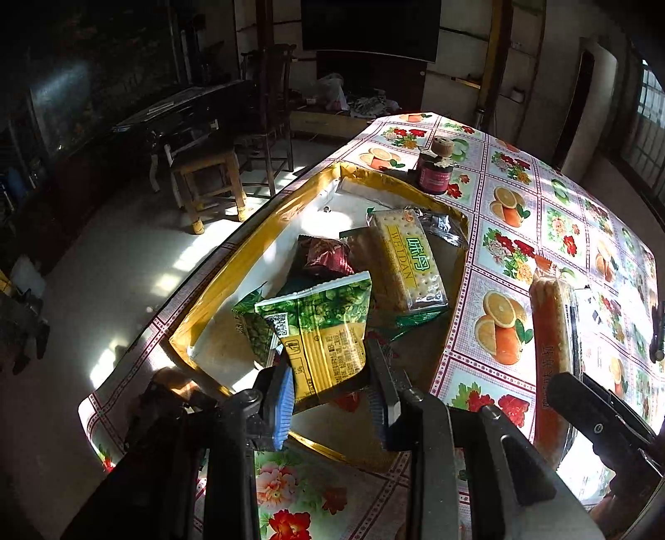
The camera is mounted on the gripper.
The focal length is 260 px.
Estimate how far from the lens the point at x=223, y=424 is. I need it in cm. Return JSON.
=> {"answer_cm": 6.3}
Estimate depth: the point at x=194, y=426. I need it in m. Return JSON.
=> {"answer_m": 0.065}
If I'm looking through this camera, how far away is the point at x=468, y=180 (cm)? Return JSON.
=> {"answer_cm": 38.7}
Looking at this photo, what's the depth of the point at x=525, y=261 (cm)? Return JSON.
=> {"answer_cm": 28.7}
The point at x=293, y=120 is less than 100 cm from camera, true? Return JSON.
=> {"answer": false}
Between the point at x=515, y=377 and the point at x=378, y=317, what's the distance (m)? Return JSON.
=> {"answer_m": 0.160}
